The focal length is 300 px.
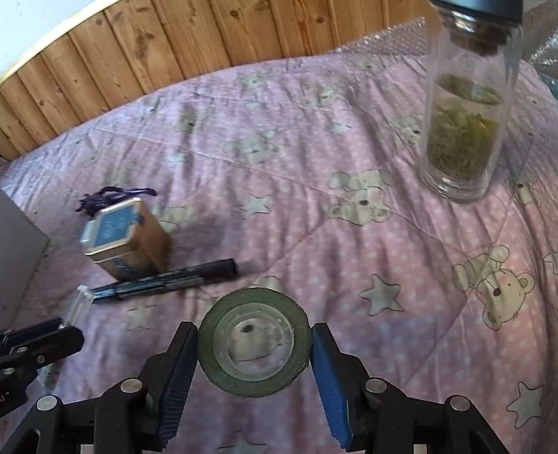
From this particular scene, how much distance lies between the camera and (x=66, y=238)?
0.280 m

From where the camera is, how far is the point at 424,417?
2.49 inches

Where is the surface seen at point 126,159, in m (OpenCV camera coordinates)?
(-0.202, -0.095, 0.353)

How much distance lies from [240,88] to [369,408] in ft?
1.442

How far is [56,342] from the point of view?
13.5 cm

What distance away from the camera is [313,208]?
234 millimetres

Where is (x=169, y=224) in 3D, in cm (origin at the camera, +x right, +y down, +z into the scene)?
(-9.9, -0.3, 25.4)

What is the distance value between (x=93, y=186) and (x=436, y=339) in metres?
0.407

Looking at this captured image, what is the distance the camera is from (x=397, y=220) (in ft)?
0.690

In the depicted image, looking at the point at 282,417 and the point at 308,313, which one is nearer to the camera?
the point at 282,417

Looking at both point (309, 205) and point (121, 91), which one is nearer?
point (309, 205)

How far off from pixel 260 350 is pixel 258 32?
1.566 ft

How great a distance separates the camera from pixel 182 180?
29.1 centimetres

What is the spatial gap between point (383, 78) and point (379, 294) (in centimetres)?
32.4

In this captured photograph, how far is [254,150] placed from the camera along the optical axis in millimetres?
299

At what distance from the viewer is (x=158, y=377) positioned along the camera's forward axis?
76 millimetres

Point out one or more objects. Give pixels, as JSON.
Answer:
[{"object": "glass tea bottle", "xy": [464, 87]}, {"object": "green tape roll", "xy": [254, 341]}]

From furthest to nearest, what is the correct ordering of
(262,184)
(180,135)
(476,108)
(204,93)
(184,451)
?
(204,93) > (180,135) > (262,184) > (476,108) > (184,451)
